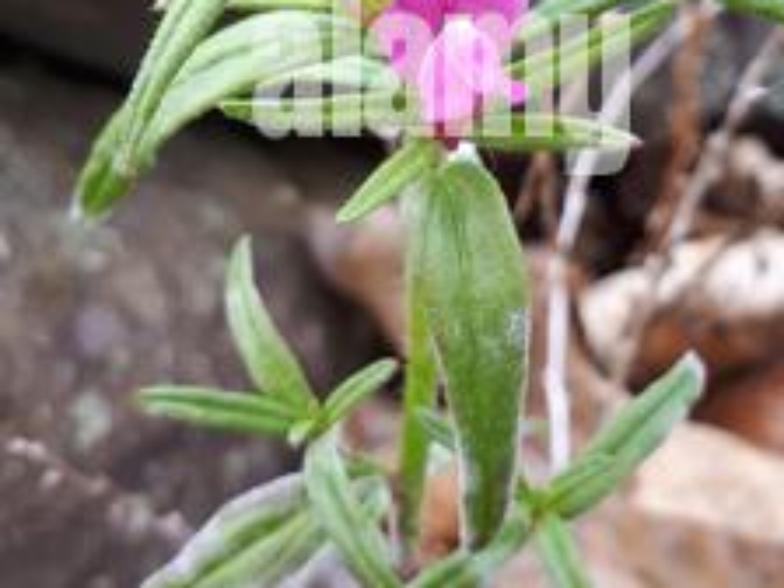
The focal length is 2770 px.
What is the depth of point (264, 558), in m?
0.255
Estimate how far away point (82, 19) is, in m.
0.314
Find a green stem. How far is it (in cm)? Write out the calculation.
Location: (414, 421)
Endpoints: (407, 561), (411, 274)
Apparent size = √((411 − 407)² + (561 − 274)²) = 287 px
Physical size ≈ 2.6 cm
Depth = focal length × physical size / apparent size = 2770 × 2.6 / 287 = 25.1 cm
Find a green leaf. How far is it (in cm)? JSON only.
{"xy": [204, 12], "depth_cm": 19.9}
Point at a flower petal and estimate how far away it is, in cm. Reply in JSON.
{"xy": [411, 22], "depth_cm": 21.5}
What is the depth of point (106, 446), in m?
0.303
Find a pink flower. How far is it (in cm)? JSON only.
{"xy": [453, 40], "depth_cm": 21.2}
